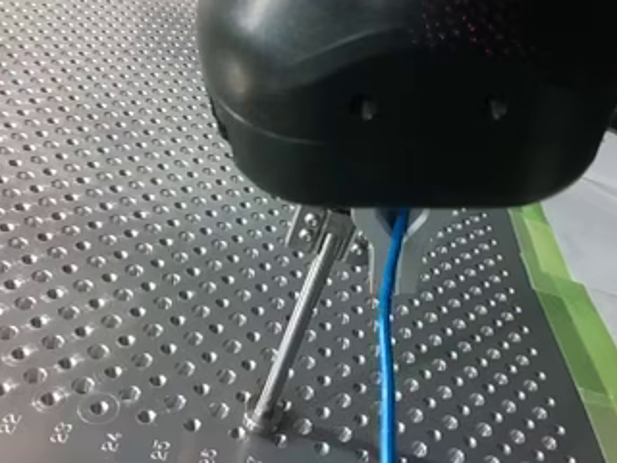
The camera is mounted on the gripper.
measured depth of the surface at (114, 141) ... 43 centimeters
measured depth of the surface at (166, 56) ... 57 centimeters
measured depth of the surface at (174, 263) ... 34 centimeters
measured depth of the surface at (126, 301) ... 31 centimeters
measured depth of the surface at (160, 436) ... 25 centimeters
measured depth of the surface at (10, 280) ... 30 centimeters
